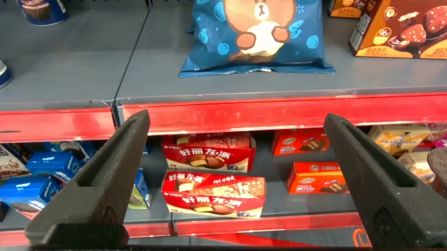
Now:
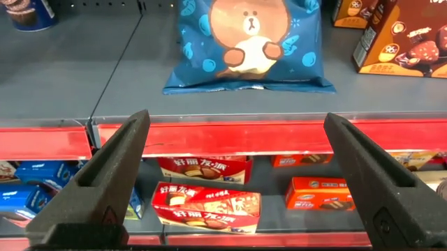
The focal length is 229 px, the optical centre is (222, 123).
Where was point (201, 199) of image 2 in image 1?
[209, 184]
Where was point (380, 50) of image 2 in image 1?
[375, 34]
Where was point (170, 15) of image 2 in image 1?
[176, 9]
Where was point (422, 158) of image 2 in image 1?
[413, 141]
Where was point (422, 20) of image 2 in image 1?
[410, 5]
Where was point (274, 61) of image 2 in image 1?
[281, 44]
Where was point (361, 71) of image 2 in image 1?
[358, 54]
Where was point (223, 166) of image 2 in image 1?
[228, 155]
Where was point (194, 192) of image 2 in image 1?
[202, 179]
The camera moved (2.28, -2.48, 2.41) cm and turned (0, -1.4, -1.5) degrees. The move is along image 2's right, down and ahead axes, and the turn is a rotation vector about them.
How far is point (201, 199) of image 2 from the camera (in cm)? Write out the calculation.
Same point in image 1: (209, 184)
Lens distortion: small
Without the rotation = (209, 184) rotated by (0, 1.4, 1.5) degrees = (213, 184)
Parallax in y = 184 − 199 = -15 px
Pixels from centre = 184 − 123 = 61 px
Depth = (focal length × move down − pixels from centre × move ahead) ÷ parallax = (229 × (-2.48) − 61 × 2.41) ÷ (-15) = (-567.92 − 147.01) ÷ (-15) = -714.93 ÷ (-15) = 47.7 cm
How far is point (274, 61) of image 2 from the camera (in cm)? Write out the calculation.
Same point in image 1: (281, 44)
Lens distortion: small
Without the rotation = (281, 44) rotated by (0, 1.4, 1.5) degrees = (289, 45)
Parallax in y = 45 − 61 = -16 px
Pixels from centre = 45 − 123 = -78 px
Depth = (focal length × move down − pixels from centre × move ahead) ÷ parallax = (229 × (-2.48) − (-78) × 2.41) ÷ (-16) = (-567.92 − (-187.98)) ÷ (-16) = -379.94 ÷ (-16) = 23.7 cm
